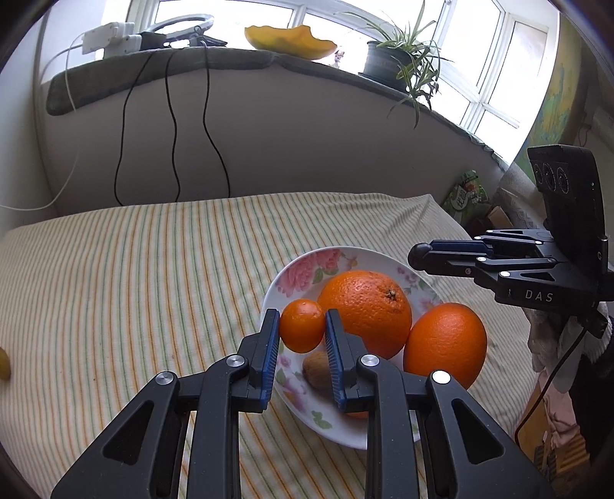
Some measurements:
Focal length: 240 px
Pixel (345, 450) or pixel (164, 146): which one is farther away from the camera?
pixel (164, 146)
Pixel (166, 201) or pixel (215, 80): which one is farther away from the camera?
pixel (166, 201)
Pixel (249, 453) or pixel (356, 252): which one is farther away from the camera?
pixel (356, 252)
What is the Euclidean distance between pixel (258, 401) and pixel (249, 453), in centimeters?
9
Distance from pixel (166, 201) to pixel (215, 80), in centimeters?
24
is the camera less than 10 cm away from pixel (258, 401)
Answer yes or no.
yes
